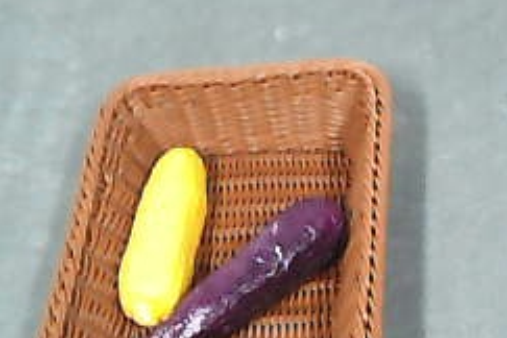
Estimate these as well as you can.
How wide do my fingers need to spread to hold the yellow corn at (153,270) in centimeters?

4.1 cm

The basket at (282,134) and the purple eggplant at (297,247): which one is nearer to the camera?

The purple eggplant

Give the 3D distance separating the yellow corn at (153,270) and the purple eggplant at (297,247). Give it in centimeters.

8.5 cm

